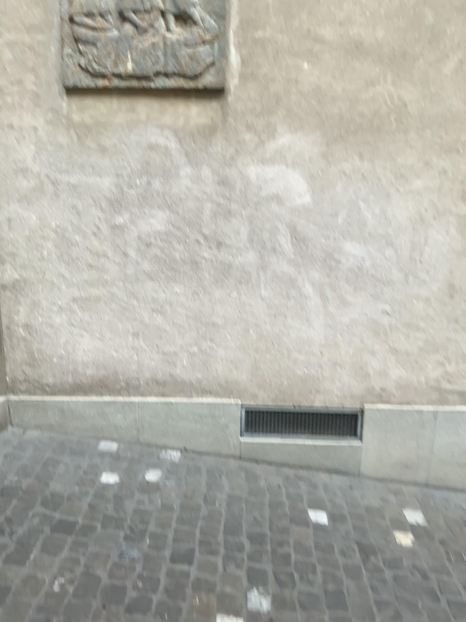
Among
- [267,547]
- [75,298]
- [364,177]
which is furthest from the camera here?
[75,298]

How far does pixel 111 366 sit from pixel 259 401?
0.83 metres

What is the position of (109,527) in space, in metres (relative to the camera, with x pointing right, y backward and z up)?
(-0.55, -2.29, -0.99)

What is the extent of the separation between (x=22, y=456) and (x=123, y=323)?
0.87 m

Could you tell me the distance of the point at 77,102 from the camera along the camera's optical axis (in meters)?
2.52

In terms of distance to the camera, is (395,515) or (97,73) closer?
(97,73)

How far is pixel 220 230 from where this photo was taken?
8.61ft

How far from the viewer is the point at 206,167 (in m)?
2.56

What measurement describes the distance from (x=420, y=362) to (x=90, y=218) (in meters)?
1.88

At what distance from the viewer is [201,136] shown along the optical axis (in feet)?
8.30

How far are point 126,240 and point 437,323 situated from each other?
5.47 feet

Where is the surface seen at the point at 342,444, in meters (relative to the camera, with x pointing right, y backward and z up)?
(0.61, -2.84, -0.77)

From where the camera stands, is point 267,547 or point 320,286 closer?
point 267,547

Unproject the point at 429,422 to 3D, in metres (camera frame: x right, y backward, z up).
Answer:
(1.07, -2.79, -0.64)

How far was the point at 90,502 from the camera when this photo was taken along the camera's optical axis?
2430mm

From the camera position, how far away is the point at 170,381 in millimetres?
2811

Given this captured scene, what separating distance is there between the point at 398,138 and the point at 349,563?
1.99 m

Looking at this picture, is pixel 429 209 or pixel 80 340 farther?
pixel 80 340

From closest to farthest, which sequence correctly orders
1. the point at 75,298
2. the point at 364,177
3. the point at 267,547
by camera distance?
the point at 267,547
the point at 364,177
the point at 75,298

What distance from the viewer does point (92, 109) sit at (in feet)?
8.27

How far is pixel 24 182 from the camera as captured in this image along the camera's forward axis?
8.56 ft

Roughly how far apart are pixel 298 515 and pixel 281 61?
7.29 ft

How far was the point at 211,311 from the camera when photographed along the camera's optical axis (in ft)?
8.91
